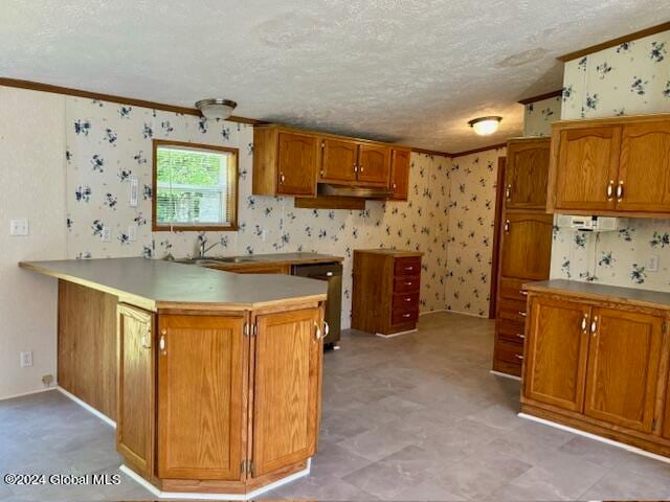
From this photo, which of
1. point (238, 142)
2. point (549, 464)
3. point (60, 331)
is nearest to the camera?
point (549, 464)

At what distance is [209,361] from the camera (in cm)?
245

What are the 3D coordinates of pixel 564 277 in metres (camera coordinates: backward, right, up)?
(-4.08, 1.76, -0.20)

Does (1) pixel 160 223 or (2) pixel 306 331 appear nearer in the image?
(2) pixel 306 331

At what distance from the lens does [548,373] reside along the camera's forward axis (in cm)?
360

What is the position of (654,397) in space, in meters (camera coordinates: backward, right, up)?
(-3.12, 1.87, -0.86)

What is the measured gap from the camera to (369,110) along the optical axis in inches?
196

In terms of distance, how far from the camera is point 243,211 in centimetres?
502

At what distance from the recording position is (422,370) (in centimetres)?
466

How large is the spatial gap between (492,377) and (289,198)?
8.45 ft

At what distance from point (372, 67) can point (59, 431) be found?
3.16 metres

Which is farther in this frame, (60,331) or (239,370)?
(60,331)

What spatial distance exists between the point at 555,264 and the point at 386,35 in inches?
84.9

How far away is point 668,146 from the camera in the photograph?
329cm

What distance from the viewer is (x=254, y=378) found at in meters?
2.50

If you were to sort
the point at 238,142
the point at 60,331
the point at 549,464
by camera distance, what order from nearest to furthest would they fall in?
the point at 549,464
the point at 60,331
the point at 238,142

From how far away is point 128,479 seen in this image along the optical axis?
8.66 feet

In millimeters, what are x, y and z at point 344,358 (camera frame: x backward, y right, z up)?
(-4969, 93, -1001)

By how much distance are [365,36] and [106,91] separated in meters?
1.97

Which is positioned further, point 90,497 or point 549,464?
point 549,464

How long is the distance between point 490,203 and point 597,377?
4.01m

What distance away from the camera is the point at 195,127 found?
456cm

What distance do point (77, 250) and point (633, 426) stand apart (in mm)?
3922
